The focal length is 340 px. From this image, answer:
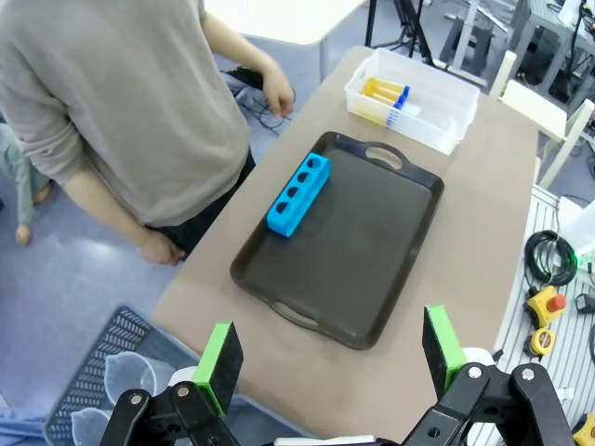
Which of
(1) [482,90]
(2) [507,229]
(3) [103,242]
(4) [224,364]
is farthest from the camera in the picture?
(1) [482,90]

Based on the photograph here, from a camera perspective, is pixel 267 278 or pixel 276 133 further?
pixel 276 133

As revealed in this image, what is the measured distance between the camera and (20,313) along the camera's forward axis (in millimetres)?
1500

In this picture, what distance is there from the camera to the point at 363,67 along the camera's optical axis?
0.763 meters

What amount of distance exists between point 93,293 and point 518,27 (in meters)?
3.238

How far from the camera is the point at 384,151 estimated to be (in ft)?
2.360

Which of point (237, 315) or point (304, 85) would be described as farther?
point (304, 85)

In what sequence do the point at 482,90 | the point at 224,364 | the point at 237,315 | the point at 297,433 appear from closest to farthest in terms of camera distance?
1. the point at 224,364
2. the point at 297,433
3. the point at 237,315
4. the point at 482,90

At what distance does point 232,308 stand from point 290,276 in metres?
0.120

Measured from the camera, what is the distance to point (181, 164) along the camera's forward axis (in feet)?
2.074

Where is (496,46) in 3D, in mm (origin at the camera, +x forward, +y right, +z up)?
(2253, 1687, 1559)

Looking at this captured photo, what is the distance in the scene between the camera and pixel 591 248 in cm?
63.7

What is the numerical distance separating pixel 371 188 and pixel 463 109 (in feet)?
1.201

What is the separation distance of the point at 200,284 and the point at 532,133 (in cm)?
92.1

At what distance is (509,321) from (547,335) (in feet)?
0.346

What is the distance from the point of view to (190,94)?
22.05 inches

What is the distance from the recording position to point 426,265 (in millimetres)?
610

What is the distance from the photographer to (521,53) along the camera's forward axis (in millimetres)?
1580

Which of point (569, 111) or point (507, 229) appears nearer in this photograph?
point (507, 229)

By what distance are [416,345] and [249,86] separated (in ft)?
6.208

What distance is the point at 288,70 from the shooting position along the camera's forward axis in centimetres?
219.9

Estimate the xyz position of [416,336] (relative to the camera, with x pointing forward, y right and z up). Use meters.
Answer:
(0.551, 0.206, -0.191)

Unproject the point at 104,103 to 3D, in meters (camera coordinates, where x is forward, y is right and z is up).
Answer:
(0.443, -0.307, 0.196)
